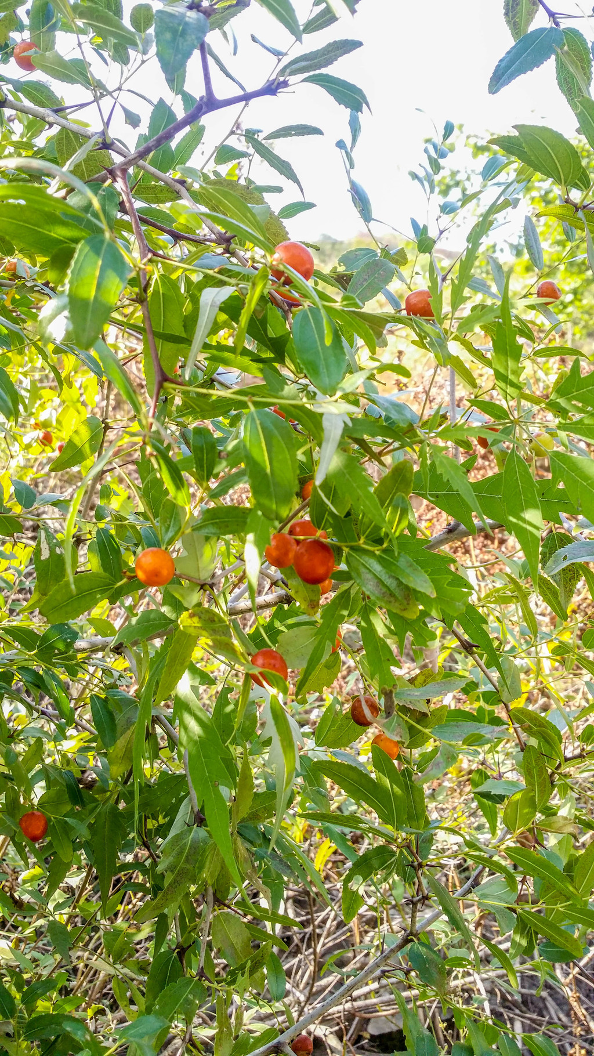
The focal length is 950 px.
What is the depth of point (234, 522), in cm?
43.6
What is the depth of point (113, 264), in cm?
38.4
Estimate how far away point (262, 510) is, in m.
0.39
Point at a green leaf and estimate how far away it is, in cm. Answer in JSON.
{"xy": [522, 509], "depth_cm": 46.0}
